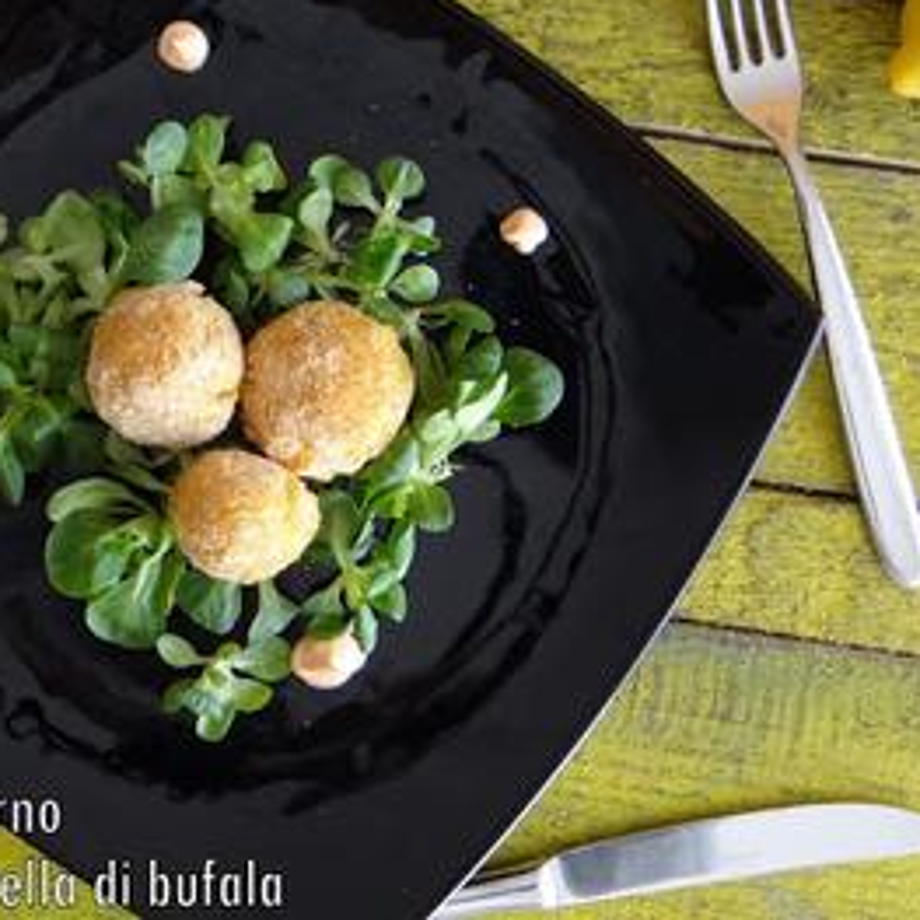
> Find the depth of the silver knife. Use cm. Roughly is fine. Spell it out.
Seventy-one centimetres.
> Find the depth of the spot at [484, 557]. Use cm. Roughly is fine. Spell it out.
Seventy centimetres.
> Find the depth of the fork handle near [862, 397]. Use cm. Roughly is fine. Spell it out.
Seventy-one centimetres.
> Find the depth of the silver fork near [774, 117]. Use cm. Roughly is fine. Spell it out.
Seventy-two centimetres.
